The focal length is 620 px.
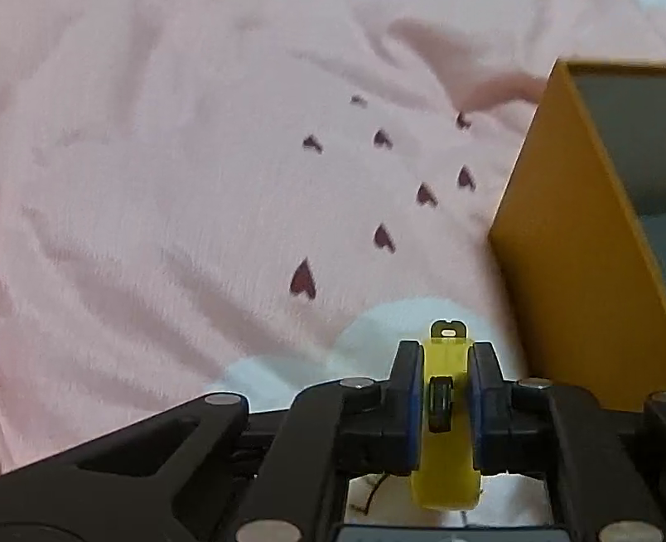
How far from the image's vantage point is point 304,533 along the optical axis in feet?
0.22

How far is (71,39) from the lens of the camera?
0.950 ft

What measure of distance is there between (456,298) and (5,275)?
0.19 metres

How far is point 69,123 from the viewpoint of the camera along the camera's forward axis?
0.27 m

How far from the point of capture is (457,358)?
0.453ft

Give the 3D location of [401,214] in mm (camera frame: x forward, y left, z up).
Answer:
(277, -31, 26)

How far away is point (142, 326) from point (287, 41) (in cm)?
21.7

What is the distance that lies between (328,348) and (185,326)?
55mm

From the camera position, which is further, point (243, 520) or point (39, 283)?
point (39, 283)

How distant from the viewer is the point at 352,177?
284 millimetres

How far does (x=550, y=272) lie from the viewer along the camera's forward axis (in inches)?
9.53

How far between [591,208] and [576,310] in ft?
0.14

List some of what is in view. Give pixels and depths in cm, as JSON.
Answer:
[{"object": "pink bedspread", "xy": [118, 152], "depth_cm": 26.7}, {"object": "orange cardboard box", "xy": [575, 253], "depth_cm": 21.8}, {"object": "yellow tape measure", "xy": [445, 451], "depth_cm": 13.0}]

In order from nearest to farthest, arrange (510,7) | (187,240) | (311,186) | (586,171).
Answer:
(586,171) < (187,240) < (311,186) < (510,7)

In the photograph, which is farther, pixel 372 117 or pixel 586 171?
pixel 372 117

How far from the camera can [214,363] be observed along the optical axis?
227mm

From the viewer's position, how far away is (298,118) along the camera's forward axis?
12.16 inches

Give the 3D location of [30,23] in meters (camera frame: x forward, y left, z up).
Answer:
(0.284, 0.168, 0.124)
